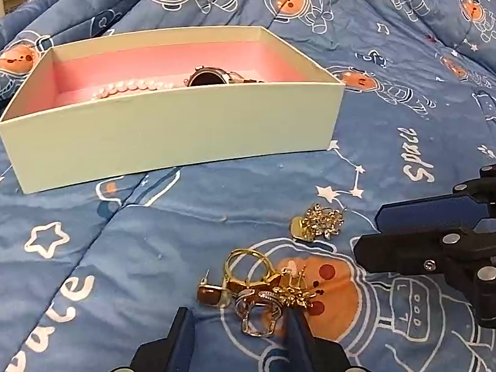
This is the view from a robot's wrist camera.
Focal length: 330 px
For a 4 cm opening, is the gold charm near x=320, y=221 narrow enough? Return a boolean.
true

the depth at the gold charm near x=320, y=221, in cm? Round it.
around 16 cm

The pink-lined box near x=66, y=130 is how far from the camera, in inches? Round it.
around 6 in

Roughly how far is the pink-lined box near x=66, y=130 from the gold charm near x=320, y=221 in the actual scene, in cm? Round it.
around 14 cm

